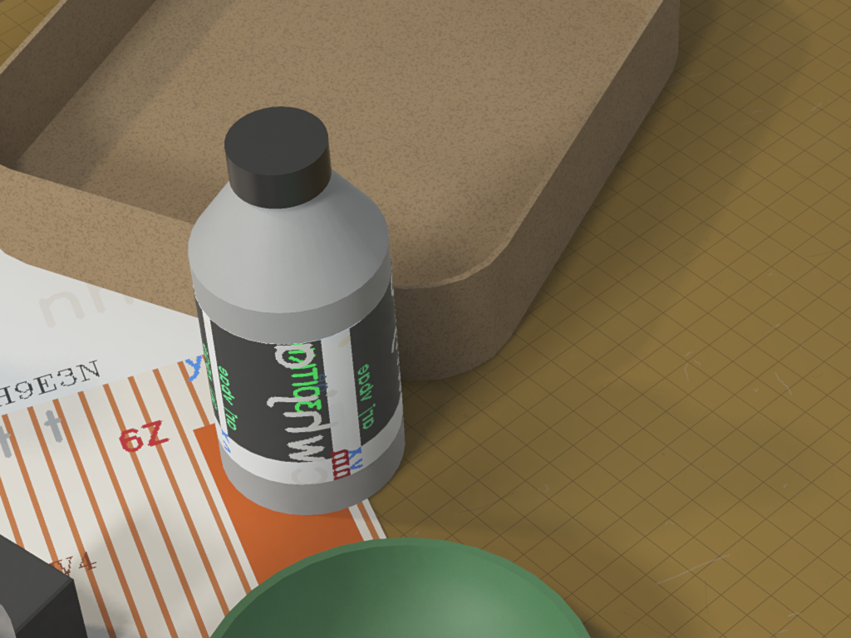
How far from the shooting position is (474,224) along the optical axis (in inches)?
33.34

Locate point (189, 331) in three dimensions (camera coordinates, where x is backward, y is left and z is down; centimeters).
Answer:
(-82.0, 8.1, 0.4)

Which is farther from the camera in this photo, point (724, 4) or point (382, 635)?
point (724, 4)

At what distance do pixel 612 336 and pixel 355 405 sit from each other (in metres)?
0.118

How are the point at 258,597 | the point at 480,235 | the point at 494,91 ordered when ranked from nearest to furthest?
1. the point at 258,597
2. the point at 480,235
3. the point at 494,91

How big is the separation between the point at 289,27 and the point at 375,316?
245mm

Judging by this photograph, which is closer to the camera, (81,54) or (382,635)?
(382,635)

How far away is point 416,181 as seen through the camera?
2.835 feet

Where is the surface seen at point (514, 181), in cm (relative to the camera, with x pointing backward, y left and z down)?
(-86.2, -3.2, -4.9)

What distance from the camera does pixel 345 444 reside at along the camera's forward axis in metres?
0.741

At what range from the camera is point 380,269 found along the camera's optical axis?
2.323 ft

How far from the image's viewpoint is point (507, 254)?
30.84 inches

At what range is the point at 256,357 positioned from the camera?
711 mm

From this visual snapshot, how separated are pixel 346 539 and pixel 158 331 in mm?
116

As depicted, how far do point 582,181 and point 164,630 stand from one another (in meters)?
0.223

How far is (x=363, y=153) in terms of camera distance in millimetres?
876

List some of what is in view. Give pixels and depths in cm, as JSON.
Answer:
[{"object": "bottle", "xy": [297, 321], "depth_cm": 69.8}]

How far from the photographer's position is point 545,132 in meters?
0.880
